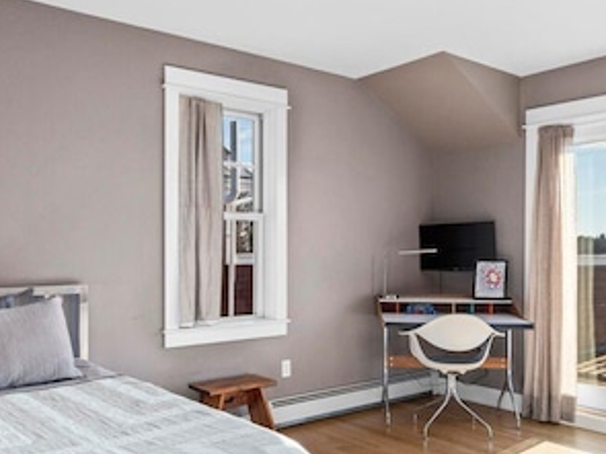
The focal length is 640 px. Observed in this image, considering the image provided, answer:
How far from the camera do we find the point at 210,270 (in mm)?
4252

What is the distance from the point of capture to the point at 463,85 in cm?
458

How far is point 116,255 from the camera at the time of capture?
146 inches

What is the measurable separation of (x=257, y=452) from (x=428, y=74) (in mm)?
3432

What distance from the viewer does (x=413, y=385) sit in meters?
5.30

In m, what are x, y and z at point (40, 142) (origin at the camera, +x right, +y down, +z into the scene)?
(-1.41, -0.45, 3.44)

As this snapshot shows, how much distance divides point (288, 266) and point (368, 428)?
1273mm

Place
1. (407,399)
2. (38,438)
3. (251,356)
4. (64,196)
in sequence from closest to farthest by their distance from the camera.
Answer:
(38,438), (64,196), (251,356), (407,399)

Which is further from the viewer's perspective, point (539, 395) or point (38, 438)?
point (539, 395)

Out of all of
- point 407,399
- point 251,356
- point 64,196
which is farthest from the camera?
point 407,399

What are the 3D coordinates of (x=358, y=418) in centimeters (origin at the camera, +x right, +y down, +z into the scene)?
(41, 143, 471)

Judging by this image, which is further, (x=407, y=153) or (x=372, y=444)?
(x=407, y=153)

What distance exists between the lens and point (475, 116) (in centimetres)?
484

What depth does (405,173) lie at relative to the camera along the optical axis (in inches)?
210

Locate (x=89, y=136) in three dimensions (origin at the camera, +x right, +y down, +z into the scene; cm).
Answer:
(-121, -51, 362)

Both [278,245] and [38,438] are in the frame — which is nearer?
[38,438]

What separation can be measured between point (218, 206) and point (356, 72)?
152 cm

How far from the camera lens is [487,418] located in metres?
4.66

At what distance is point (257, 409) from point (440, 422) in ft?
4.67

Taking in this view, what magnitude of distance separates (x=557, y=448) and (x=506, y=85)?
103 inches

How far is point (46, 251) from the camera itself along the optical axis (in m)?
3.43

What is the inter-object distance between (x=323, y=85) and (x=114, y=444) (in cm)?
342

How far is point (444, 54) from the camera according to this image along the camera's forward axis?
4380 mm
